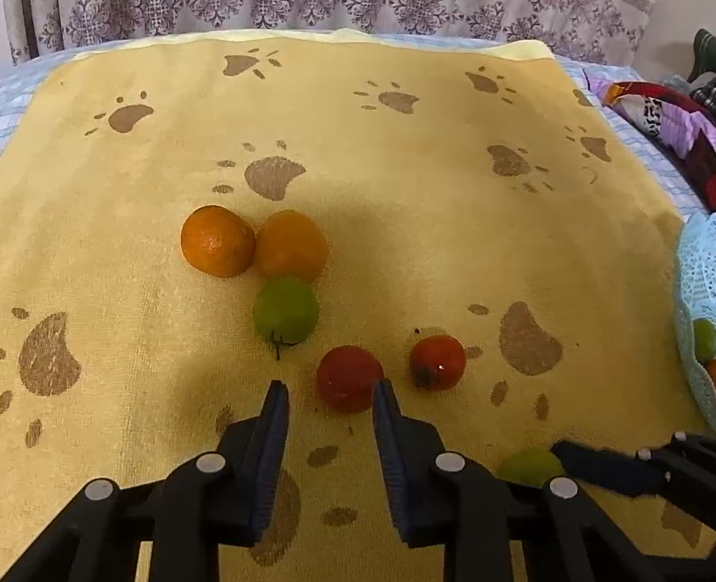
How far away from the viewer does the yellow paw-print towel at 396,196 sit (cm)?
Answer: 23.8 centimetres.
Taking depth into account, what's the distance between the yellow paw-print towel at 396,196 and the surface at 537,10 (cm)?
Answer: 83.2 centimetres.
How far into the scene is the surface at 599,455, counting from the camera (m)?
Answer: 0.135 metres.
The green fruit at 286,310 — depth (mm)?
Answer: 156 millimetres.
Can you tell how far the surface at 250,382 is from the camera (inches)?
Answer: 6.1 inches.
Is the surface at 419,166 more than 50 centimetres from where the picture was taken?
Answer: No.
